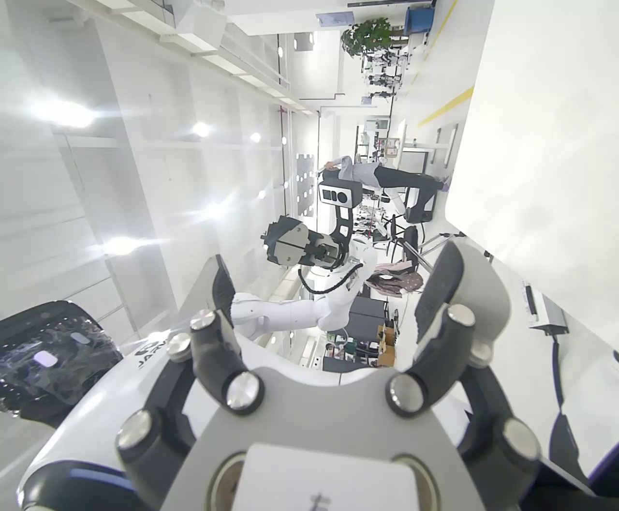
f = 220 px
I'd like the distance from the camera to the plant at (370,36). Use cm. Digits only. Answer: 454.1
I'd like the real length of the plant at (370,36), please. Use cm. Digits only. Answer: 106.8
